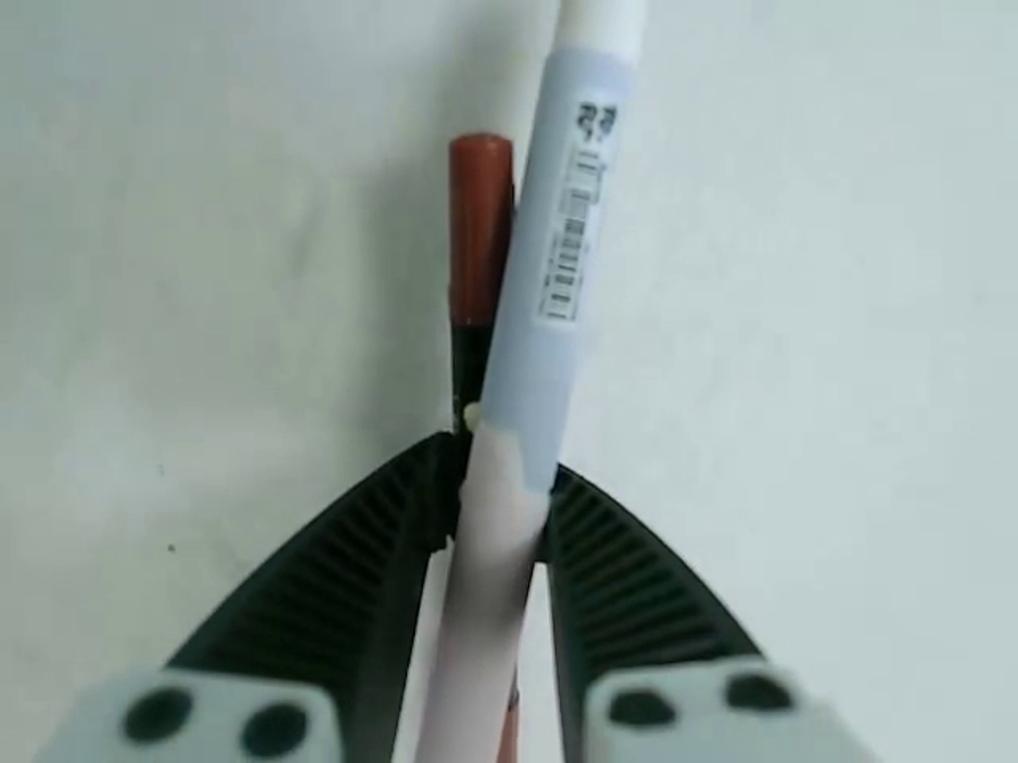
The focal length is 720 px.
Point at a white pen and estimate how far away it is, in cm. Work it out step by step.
Location: (549, 239)
Opposite edges: (487, 372), (571, 389)
Size in the image = sqrt((571 - 487)^2 + (389 - 372)^2) = 86 px
Actual size ≈ 1.3 cm
Depth = focal length * actual size / size in the image = 720 * 1.3 / 86 = 10.9 cm
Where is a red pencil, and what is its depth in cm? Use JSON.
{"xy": [481, 209], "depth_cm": 11.0}
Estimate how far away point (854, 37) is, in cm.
13.6
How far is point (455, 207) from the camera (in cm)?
11.1
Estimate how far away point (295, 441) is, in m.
0.139
